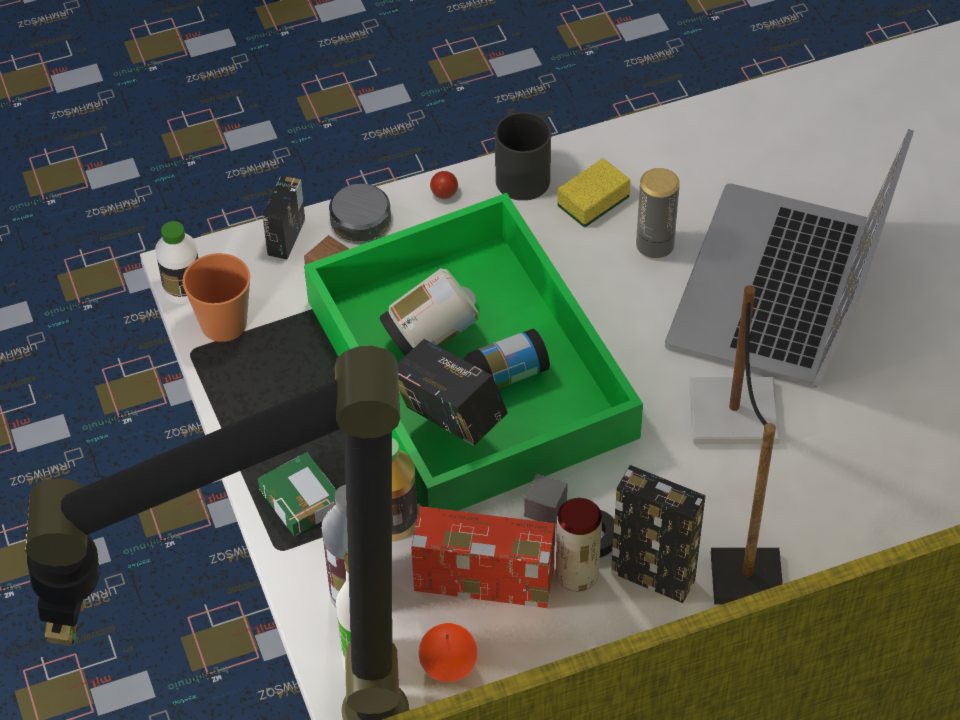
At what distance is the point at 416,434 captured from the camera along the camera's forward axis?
2.870 m

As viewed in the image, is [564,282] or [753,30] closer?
[564,282]

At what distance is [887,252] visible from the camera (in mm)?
3055

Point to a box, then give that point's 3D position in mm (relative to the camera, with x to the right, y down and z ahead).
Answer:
(298, 493), at (-228, 168, 2785)

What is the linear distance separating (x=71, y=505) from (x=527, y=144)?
115.5 centimetres

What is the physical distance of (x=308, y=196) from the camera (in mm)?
4078

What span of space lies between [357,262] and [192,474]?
34.53 inches

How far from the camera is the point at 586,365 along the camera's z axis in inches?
115.35

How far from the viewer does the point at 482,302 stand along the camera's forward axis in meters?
3.004

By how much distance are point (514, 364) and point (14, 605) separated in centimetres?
110.4

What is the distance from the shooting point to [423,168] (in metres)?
4.118

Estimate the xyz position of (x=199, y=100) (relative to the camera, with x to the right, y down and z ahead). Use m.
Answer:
(-0.536, -0.496, 4.233)

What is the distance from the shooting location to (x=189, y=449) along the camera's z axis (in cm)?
214.8

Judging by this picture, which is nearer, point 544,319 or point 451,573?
point 451,573

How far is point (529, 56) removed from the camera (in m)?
4.296

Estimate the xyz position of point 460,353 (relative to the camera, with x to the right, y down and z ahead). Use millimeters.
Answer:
(-26, -9, 2951)

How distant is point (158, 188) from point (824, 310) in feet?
5.117

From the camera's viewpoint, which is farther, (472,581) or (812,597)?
(472,581)
